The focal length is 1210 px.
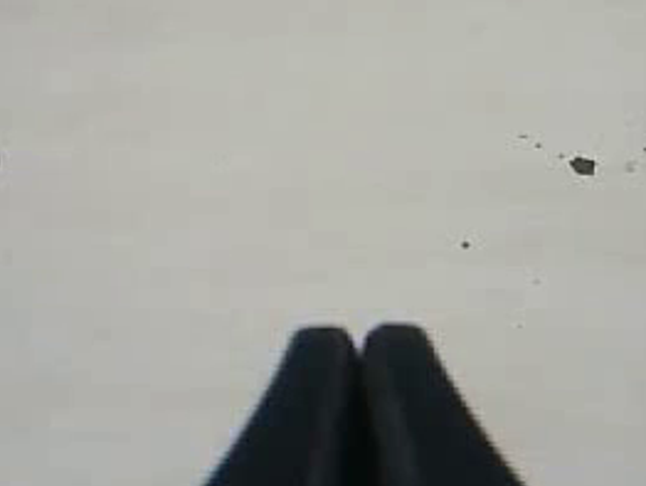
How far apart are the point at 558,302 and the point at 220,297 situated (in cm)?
10.1

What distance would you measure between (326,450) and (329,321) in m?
0.269

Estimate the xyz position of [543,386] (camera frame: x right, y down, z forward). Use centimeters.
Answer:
(6.0, 3.8, 33.6)

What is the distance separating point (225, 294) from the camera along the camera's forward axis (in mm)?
375

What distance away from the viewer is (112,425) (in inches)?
13.46

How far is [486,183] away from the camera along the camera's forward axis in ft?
1.316

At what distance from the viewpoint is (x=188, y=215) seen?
1.331 feet

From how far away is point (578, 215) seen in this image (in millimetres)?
385

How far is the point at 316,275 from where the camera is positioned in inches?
14.83

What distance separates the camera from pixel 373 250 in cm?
38.2

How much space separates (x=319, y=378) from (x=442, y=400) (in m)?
0.011

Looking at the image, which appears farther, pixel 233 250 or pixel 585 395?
pixel 233 250

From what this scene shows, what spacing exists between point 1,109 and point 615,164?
23.2 centimetres

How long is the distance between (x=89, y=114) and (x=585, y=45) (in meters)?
0.191

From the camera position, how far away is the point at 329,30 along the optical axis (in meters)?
0.485

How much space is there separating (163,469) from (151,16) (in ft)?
0.789

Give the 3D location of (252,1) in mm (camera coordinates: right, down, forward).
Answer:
(-30, -103, 510)

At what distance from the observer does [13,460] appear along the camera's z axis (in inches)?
13.26

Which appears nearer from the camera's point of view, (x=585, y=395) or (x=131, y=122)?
(x=585, y=395)

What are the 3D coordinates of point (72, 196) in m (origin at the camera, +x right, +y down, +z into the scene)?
(-0.086, -0.016, 0.421)
